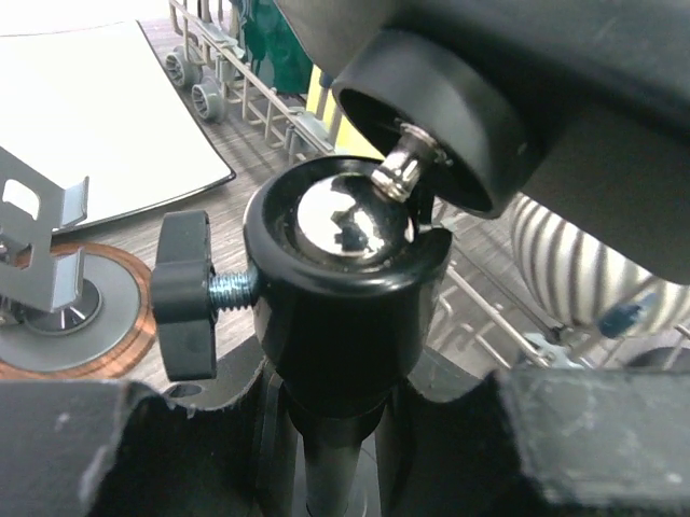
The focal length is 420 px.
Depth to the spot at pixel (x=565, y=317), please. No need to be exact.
Roughly 216 mm

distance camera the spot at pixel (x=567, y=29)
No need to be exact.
Roughly 49 mm

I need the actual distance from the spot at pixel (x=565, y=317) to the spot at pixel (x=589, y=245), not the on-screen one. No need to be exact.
Roughly 45 mm

